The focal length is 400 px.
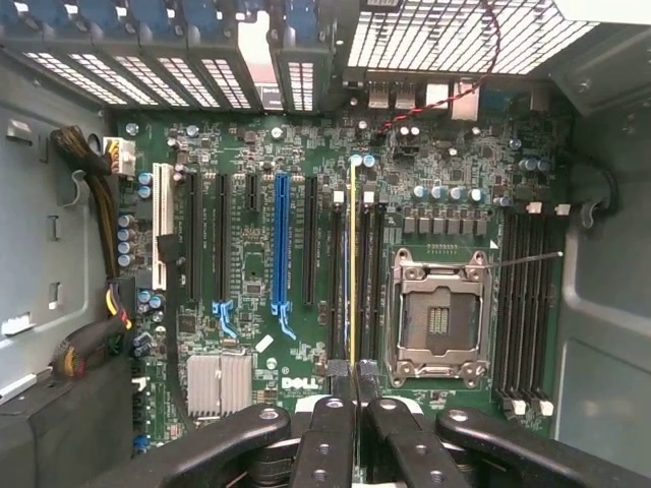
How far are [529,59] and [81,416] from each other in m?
0.314

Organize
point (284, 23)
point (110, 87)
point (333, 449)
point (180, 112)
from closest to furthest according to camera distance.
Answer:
point (333, 449)
point (284, 23)
point (110, 87)
point (180, 112)

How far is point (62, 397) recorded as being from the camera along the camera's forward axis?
7.76 inches

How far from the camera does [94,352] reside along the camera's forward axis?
0.225 meters

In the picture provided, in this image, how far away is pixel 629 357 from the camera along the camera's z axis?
0.235 meters

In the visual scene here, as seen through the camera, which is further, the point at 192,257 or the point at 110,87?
the point at 192,257

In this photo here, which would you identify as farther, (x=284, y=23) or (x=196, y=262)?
(x=196, y=262)

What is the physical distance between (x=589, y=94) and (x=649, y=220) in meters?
0.080

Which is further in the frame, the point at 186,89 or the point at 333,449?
the point at 186,89

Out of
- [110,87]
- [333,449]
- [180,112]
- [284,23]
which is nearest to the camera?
[333,449]

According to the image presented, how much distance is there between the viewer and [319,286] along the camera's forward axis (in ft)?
0.952

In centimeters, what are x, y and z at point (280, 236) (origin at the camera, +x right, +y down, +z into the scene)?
(-3.1, -0.9, 28.0)

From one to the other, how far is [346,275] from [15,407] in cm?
19.7

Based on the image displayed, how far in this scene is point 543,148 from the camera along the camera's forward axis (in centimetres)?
28.9

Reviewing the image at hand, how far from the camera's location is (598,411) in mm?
258

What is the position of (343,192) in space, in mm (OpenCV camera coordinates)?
(13, -38, 269)

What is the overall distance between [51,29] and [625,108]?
0.925 ft

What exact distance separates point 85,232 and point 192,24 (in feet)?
0.514

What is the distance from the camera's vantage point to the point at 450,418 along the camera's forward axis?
100mm

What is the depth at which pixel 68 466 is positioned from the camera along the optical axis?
0.199 m

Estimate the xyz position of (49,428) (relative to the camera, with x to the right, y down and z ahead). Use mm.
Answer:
(-128, 83, 184)

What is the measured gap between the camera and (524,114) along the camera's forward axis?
0.274m

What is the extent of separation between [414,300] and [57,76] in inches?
10.09
